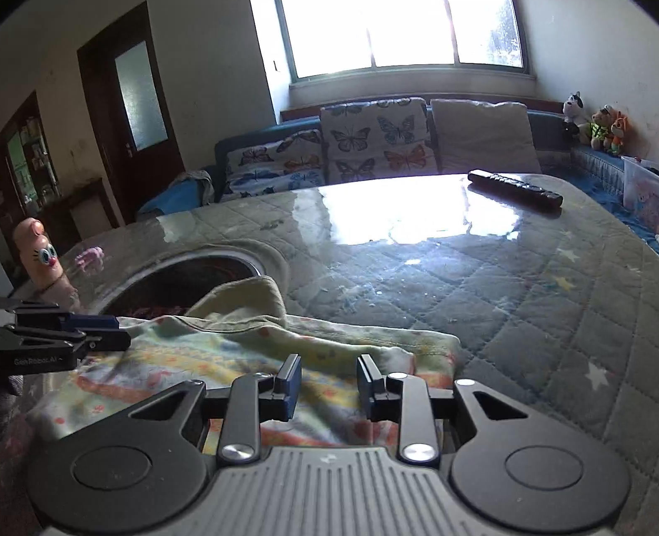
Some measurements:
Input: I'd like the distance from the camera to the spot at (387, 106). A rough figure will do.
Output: Looking through the camera, the spot at (387, 106) is about 5 ft away.
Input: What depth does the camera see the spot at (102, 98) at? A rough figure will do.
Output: Looking through the camera, the spot at (102, 98) is about 6 ft away.
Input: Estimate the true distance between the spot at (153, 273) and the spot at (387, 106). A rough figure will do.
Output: In the real scene, the spot at (153, 273) and the spot at (387, 106) are separated by 5 ft, point to point.
